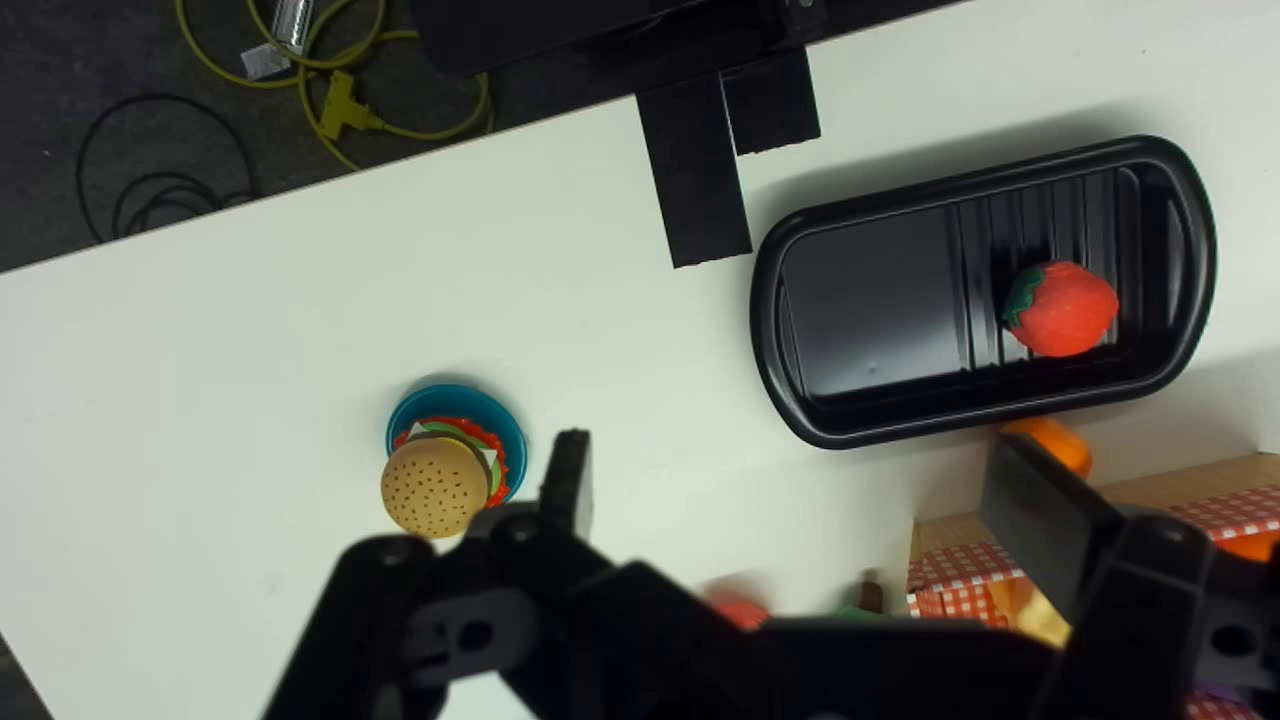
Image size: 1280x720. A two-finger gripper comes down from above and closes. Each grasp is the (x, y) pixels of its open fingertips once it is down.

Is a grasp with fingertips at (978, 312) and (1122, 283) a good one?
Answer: Yes

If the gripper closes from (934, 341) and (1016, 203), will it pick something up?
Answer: No

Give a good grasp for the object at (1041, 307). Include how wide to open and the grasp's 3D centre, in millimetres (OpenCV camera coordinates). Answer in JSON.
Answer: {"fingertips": [[1004, 352], [1090, 250]], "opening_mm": 73, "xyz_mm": [237, -34, 431]}

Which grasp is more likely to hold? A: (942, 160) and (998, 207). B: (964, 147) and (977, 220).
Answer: B

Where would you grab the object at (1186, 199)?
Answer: [[951, 151], [958, 223]]

